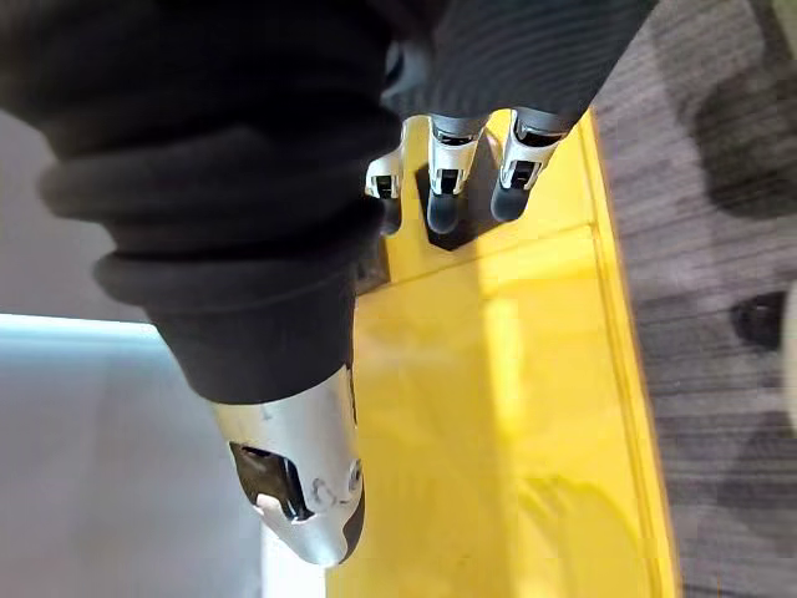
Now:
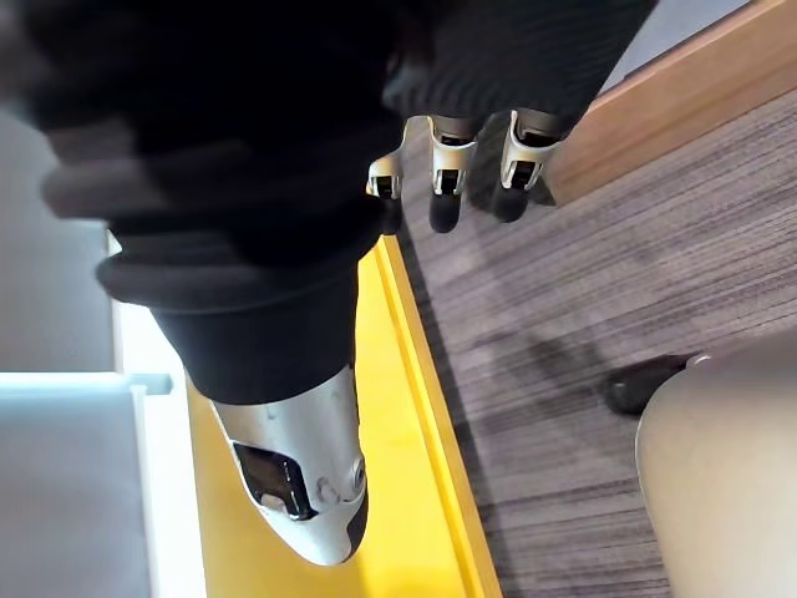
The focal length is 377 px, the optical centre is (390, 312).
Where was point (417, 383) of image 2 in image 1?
[642, 459]
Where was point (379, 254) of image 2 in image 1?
[603, 272]
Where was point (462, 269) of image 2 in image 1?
[675, 282]
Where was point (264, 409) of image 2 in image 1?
on the gripper
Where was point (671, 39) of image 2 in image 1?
out of view
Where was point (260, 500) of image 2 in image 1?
on the gripper
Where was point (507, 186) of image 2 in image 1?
on the gripper
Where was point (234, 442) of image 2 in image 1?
on the gripper
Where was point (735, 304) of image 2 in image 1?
out of view
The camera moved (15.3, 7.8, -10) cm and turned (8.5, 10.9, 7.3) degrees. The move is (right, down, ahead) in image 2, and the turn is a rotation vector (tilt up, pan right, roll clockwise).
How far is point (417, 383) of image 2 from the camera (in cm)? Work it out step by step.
In image 1: (642, 459)
Lens distortion: small
Without the rotation = (642, 459) rotated by (-8.5, -10.9, -7.3) degrees = (579, 479)
Shift in x = 579 − 417 = 162 px
Pixels from centre = 579 − 390 = 189 px
Depth = (focal length × move right − pixels from centre × move ahead) ÷ shift = (377 × 15.3 − 189 × (-10)) ÷ 162 = (5768.1 − (-1890)) ÷ 162 = 7658.1 ÷ 162 = 47.3 cm
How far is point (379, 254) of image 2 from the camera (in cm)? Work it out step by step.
In image 1: (603, 272)
Lens distortion: small
Without the rotation = (603, 272) rotated by (-8.5, -10.9, -7.3) degrees = (513, 309)
Shift in x = 513 − 379 = 134 px
Pixels from centre = 513 − 390 = 123 px
Depth = (focal length × move right − pixels from centre × move ahead) ÷ shift = (377 × 15.3 − 123 × (-10)) ÷ 134 = (5768.1 − (-1230)) ÷ 134 = 6998.1 ÷ 134 = 52.2 cm
